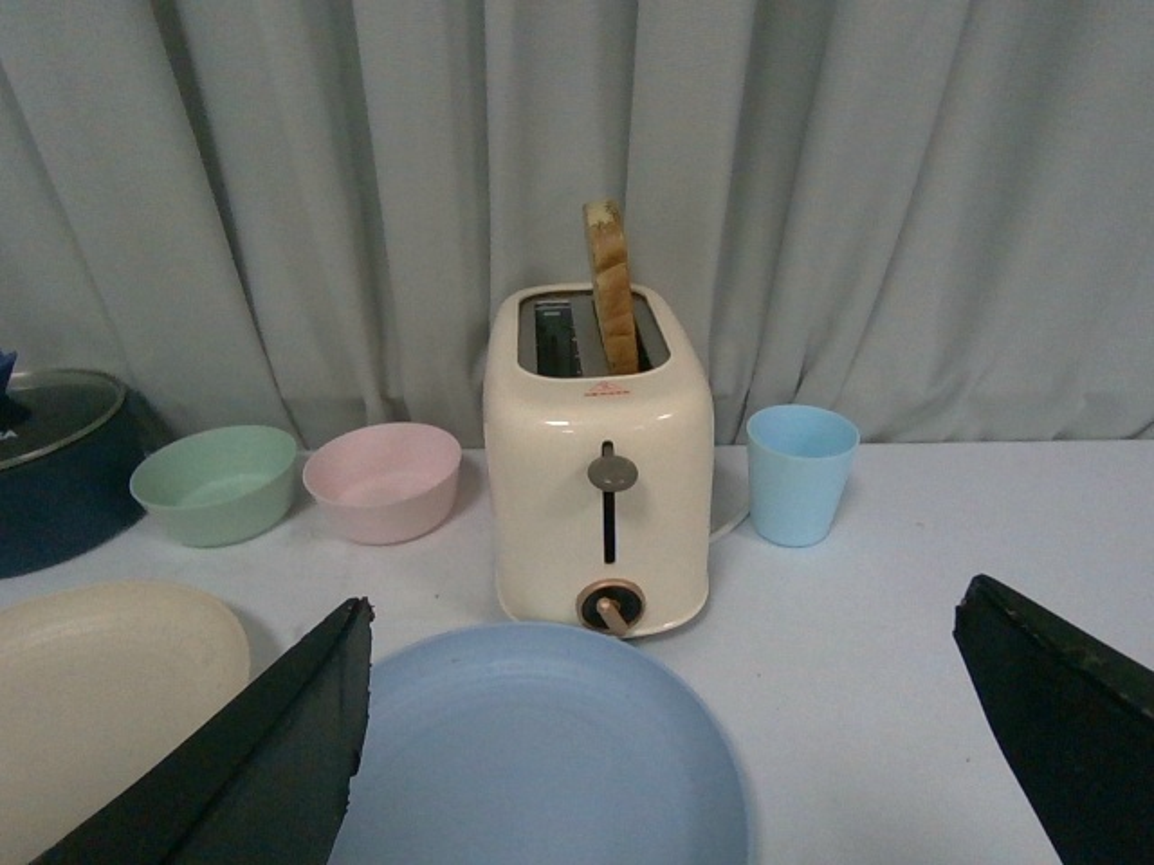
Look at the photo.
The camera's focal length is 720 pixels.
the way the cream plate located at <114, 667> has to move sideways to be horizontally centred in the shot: right.
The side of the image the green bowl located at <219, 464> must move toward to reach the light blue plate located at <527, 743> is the right.
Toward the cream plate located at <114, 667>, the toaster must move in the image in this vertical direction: down.
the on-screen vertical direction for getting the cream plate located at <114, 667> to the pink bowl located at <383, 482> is up
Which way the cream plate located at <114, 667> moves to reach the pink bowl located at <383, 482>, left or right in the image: right.
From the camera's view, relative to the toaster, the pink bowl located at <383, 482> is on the left.
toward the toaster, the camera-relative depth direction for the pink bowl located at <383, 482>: closer
